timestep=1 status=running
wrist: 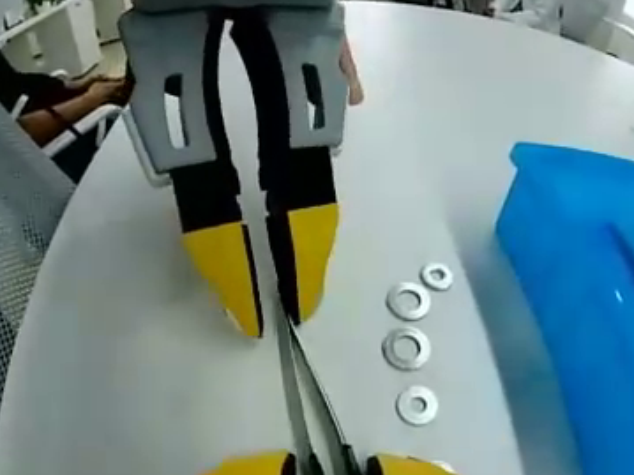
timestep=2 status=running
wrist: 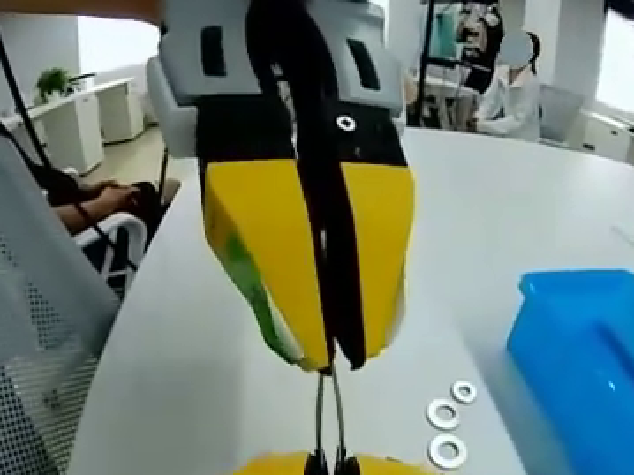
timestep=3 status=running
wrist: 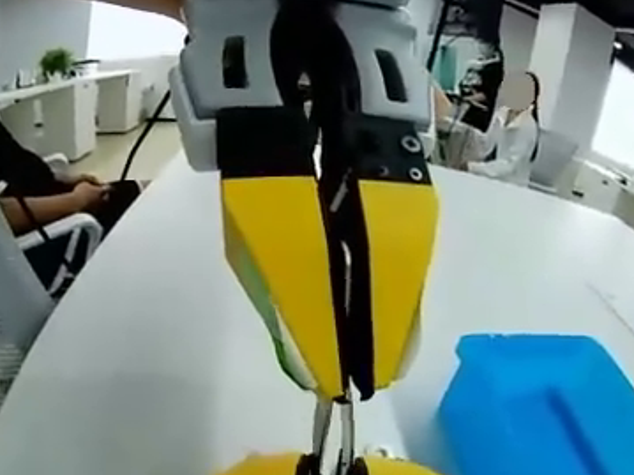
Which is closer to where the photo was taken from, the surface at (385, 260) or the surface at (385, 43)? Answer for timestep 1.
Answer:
The surface at (385, 260)
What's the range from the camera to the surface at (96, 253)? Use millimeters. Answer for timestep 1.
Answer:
Approx. 181 mm
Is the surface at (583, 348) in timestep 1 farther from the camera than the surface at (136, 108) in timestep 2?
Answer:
Nope
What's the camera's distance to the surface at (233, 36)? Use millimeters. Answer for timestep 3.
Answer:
Approx. 98 mm
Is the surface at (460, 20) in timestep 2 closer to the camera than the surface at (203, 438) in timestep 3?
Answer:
Nope
